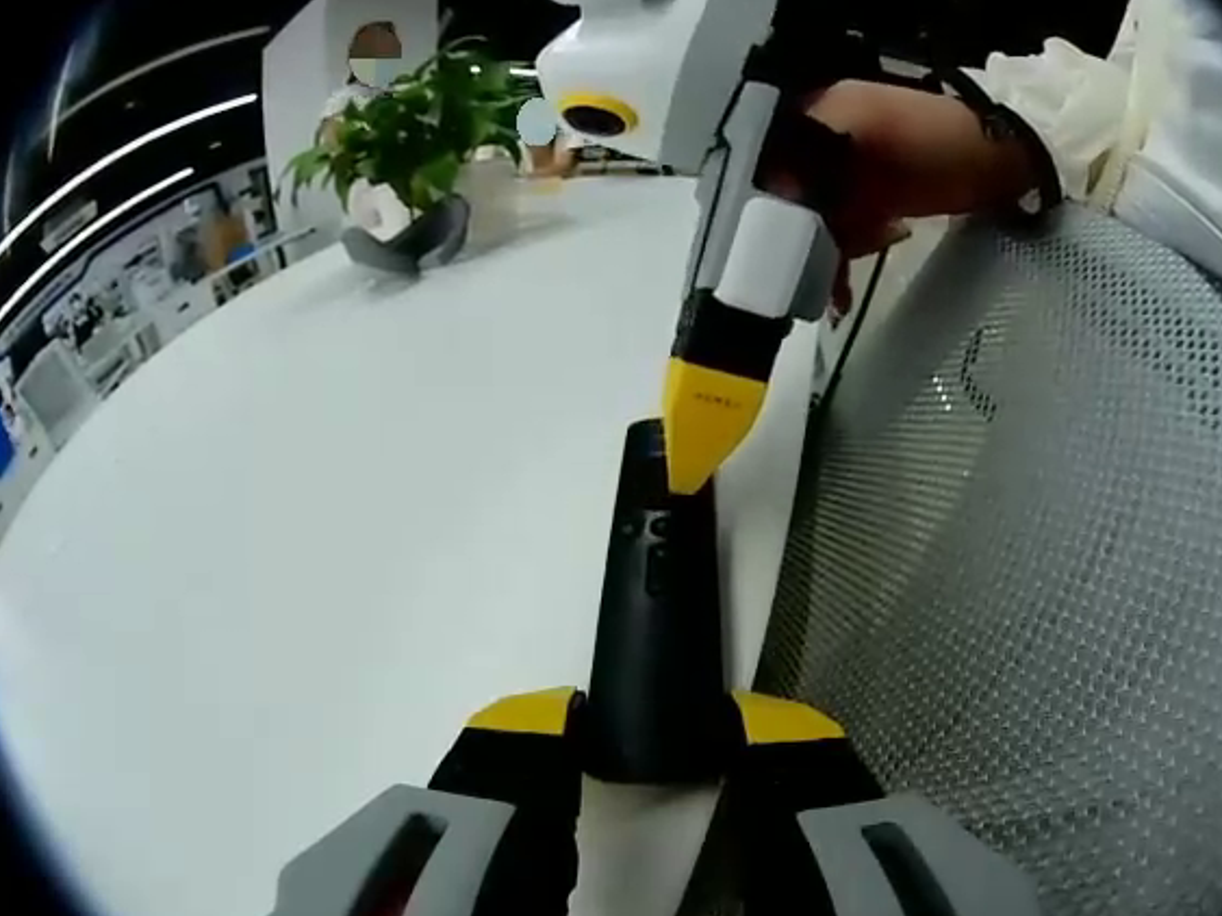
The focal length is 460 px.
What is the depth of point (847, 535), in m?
0.164
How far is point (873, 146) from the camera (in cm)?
11.3
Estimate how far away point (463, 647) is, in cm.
13.6
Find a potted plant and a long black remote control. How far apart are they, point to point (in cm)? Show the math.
Potted plant: at (411, 142), depth ≈ 41.7 cm
Long black remote control: at (658, 695), depth ≈ 10.4 cm
Difference in the image plane ≈ 56.5 cm
Depth difference = 41.7 - 10.4 = 31.3 cm
Distance = sqrt(difference in the image plane^2 + depth difference^2) = sqrt(56.5^2 + 31.3^2) = 64.6 cm
